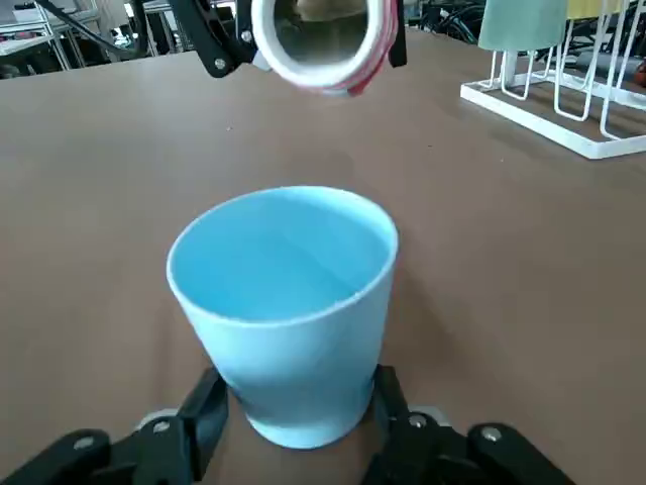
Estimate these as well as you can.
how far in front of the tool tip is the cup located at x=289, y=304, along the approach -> 2.7 centimeters.
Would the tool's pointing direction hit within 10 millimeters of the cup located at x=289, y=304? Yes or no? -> No.
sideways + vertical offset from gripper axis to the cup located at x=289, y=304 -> 0.8 centimeters left, then 2.4 centimeters up.
